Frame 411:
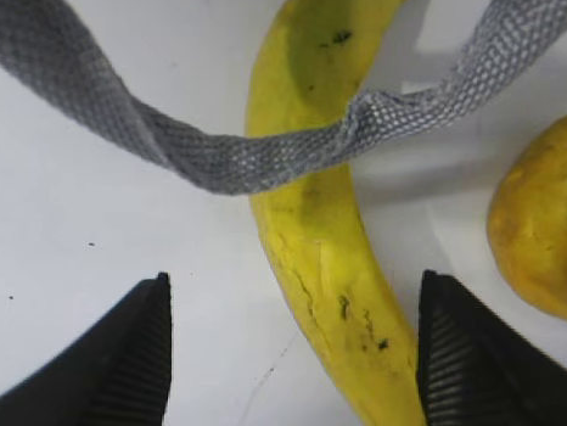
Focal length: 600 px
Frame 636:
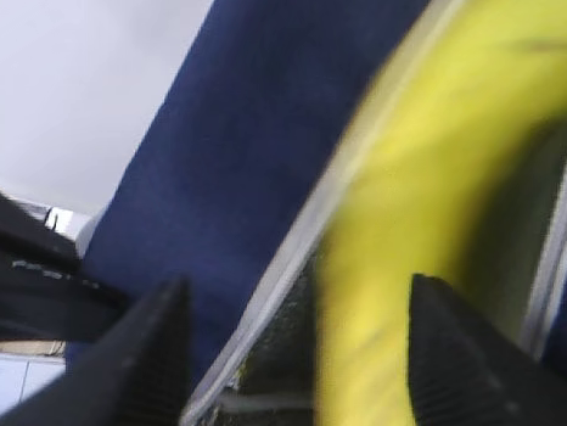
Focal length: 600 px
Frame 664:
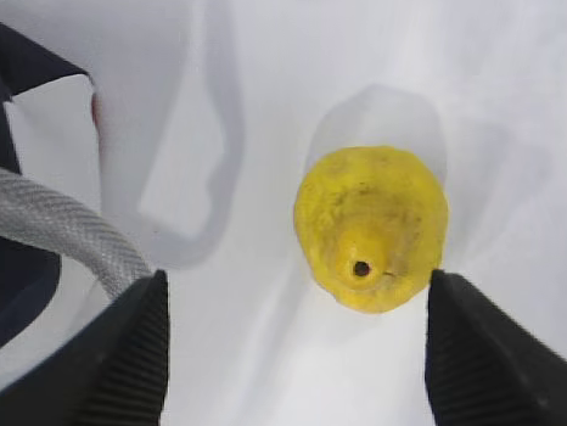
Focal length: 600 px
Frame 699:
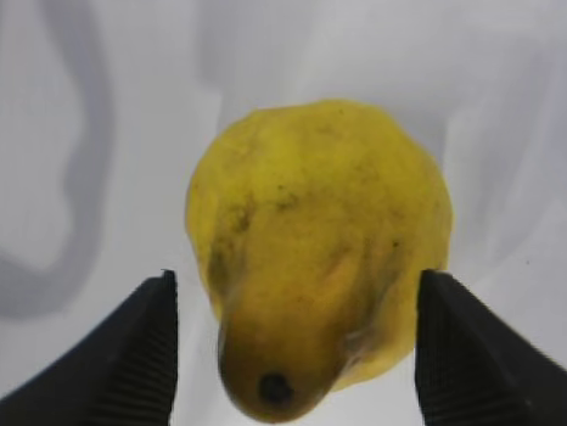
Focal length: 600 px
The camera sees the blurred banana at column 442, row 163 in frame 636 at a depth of 0.130 m.
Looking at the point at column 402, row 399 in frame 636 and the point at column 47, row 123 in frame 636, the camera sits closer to the point at column 402, row 399 in frame 636.
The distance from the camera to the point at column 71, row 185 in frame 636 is 0.733 m.
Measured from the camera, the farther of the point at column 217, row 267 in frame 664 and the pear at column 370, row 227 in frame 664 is the point at column 217, row 267 in frame 664.
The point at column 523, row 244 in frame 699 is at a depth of 0.184 m.
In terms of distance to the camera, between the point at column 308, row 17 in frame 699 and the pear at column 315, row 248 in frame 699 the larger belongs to the point at column 308, row 17 in frame 699.
